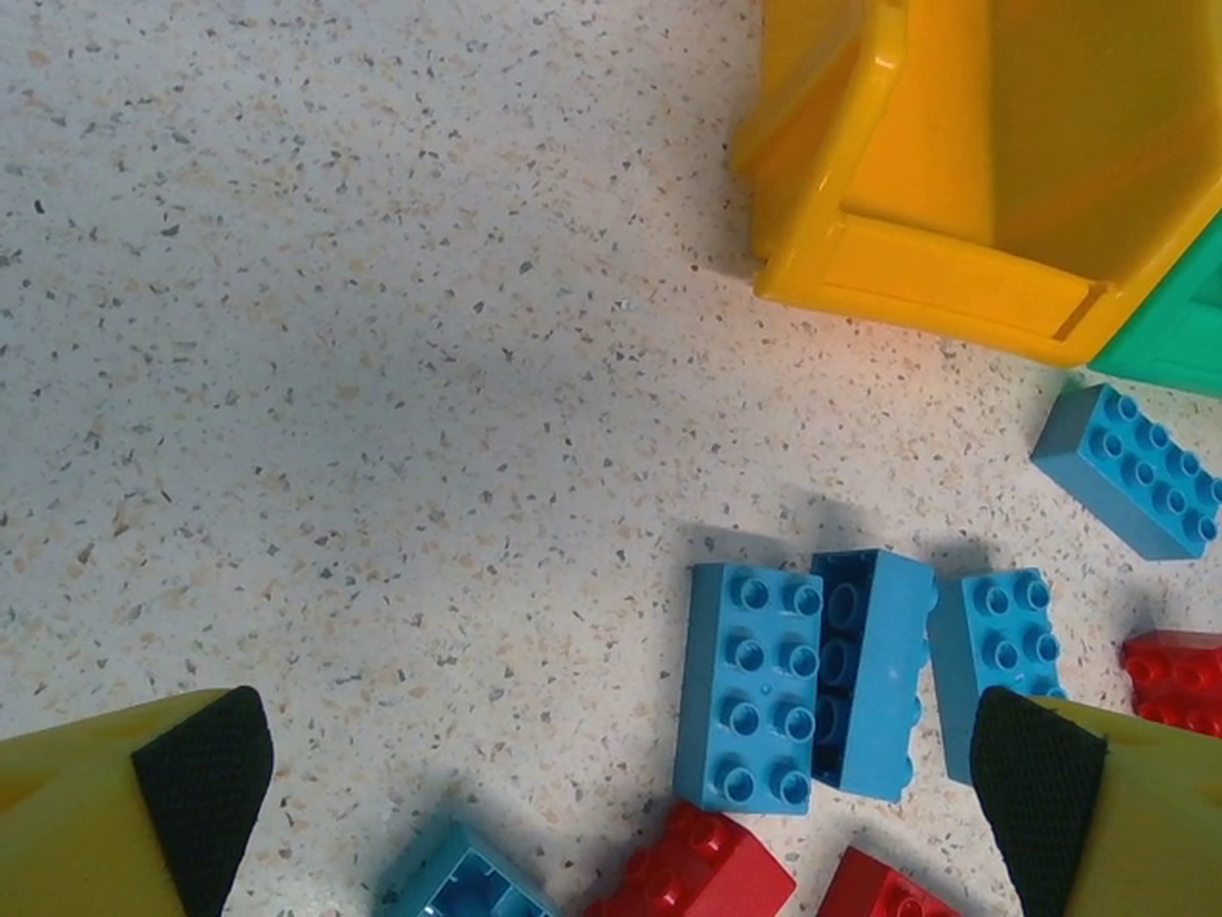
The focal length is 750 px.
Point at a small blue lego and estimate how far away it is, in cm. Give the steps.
Position in the image: (990, 631)
Opposite edges: (936, 683), (1054, 667)
Apparent size = √((1054 − 936)² + (683 − 667)²) = 119 px
Actual size ≈ 3.5 cm
Depth = focal length × actual size ÷ apparent size = 750 × 3.5 ÷ 119 = 22.1 cm
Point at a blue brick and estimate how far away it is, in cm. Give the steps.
Position in the image: (1117, 463)
Opposite edges: (1054, 406), (1210, 541)
Apparent size = √((1210 − 1054)² + (541 − 406)²) = 206 px
Actual size ≈ 6.8 cm
Depth = focal length × actual size ÷ apparent size = 750 × 6.8 ÷ 206 = 24.8 cm
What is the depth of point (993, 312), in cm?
22.3
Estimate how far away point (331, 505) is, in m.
0.189
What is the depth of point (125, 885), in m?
0.069
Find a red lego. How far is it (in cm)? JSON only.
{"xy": [707, 870], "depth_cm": 17.6}
